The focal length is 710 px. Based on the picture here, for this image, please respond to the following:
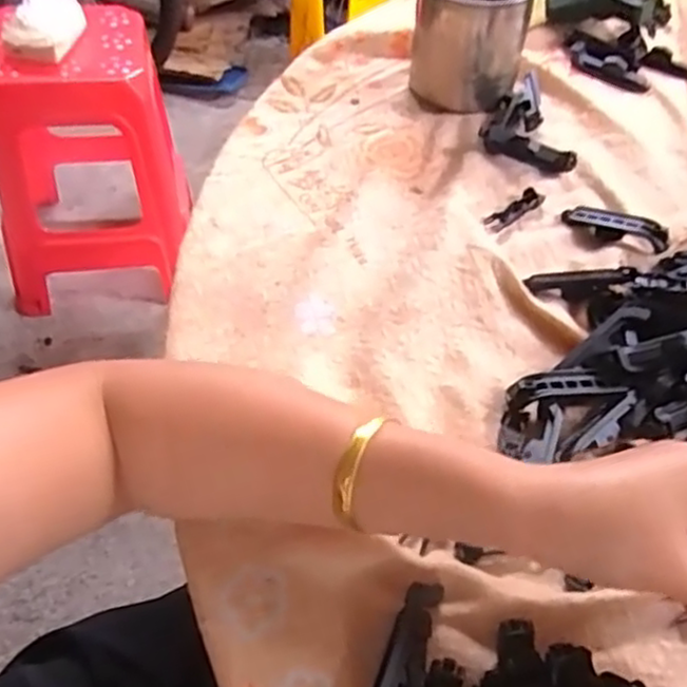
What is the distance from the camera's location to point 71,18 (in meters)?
1.260

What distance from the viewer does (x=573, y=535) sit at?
26.8 cm

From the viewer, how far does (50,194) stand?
5.543 ft

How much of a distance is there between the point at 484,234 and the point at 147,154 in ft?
3.043

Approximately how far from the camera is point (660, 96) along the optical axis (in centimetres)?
63.2

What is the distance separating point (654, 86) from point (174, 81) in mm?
1570

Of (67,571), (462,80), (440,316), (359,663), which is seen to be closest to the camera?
(359,663)

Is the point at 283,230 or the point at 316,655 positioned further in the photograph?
the point at 283,230

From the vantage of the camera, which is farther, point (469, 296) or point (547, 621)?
point (469, 296)

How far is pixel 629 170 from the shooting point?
56.9cm

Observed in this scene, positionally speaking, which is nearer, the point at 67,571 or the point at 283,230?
the point at 283,230

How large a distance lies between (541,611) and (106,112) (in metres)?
1.109

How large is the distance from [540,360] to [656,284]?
0.092 meters

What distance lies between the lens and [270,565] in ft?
1.133

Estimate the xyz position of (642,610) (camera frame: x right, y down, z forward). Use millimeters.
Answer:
(147, 132, 333)

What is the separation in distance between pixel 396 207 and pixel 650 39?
0.348m

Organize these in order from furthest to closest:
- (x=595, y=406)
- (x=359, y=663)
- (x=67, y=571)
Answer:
(x=67, y=571) → (x=595, y=406) → (x=359, y=663)

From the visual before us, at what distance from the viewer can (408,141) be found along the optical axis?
0.575m

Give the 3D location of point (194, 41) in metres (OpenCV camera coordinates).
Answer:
(-0.416, -0.834, 2.106)

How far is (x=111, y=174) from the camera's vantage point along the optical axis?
171.0 centimetres

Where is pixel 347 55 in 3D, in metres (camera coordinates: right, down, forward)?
(0.005, -0.249, 0.656)

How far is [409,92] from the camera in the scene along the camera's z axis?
24.61 inches

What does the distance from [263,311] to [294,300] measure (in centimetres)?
2.3
